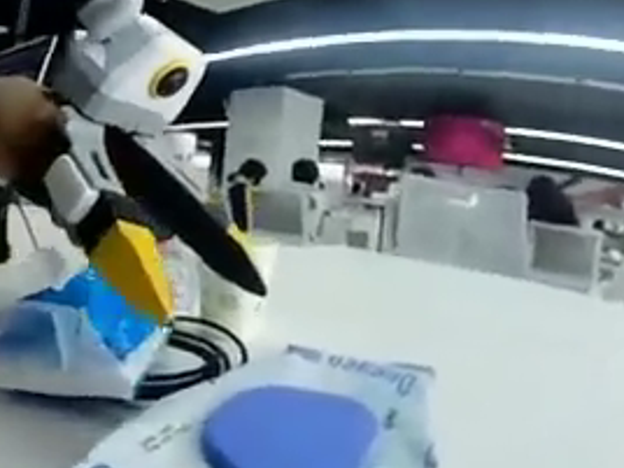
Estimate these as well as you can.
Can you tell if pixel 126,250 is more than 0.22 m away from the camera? nope
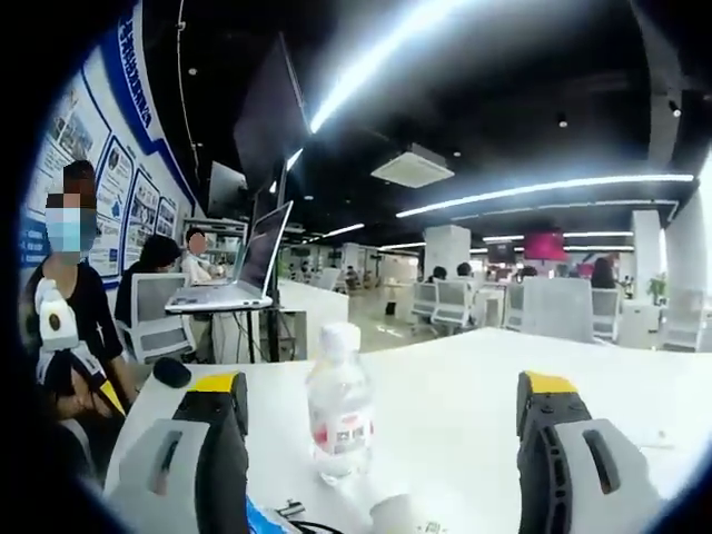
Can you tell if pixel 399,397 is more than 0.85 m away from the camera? nope
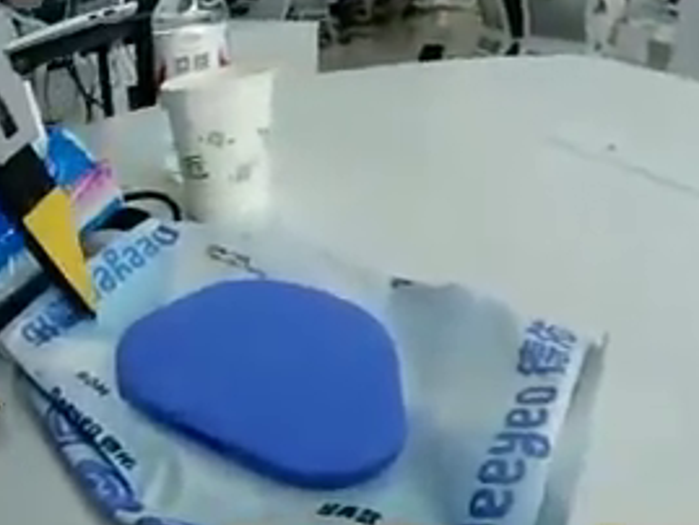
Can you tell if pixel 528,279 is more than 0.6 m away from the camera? nope
